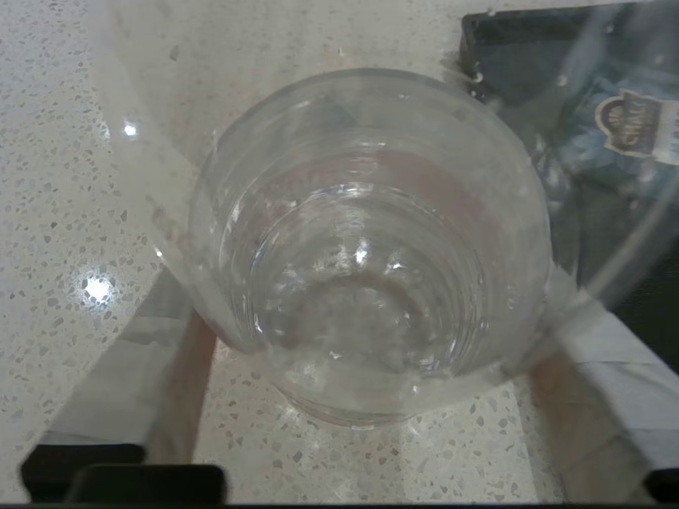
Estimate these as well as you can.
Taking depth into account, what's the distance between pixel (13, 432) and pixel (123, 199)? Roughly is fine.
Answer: 109 millimetres
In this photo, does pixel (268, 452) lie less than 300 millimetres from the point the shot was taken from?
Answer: yes
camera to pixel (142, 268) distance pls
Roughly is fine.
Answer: 203 millimetres
